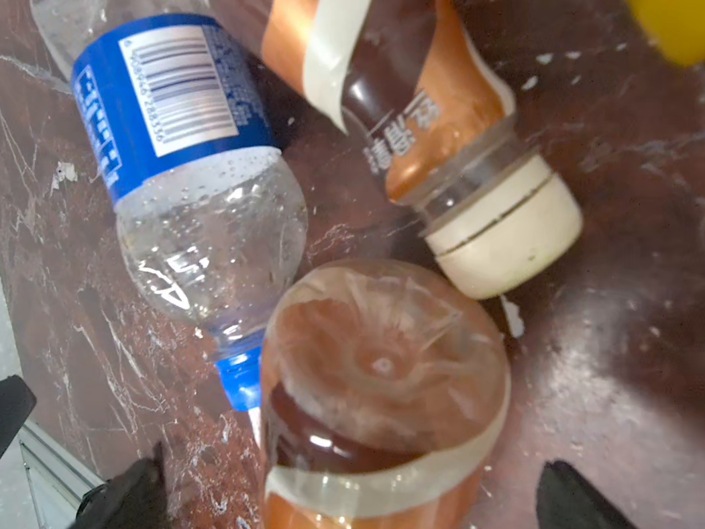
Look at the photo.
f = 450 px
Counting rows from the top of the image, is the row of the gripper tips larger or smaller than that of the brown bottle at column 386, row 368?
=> larger
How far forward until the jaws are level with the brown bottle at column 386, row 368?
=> 1.2 cm
